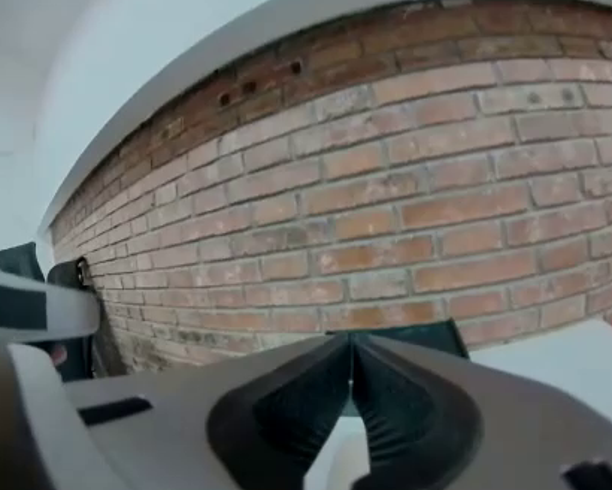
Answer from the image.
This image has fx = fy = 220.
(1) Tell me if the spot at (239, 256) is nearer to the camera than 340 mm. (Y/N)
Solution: N
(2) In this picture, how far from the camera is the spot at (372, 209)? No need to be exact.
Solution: About 39 cm.
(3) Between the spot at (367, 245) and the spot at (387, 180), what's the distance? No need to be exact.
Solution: Somewhere around 12 cm.
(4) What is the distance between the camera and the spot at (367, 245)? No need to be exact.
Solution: Depth: 40 cm.
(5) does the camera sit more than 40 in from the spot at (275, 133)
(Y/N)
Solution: N
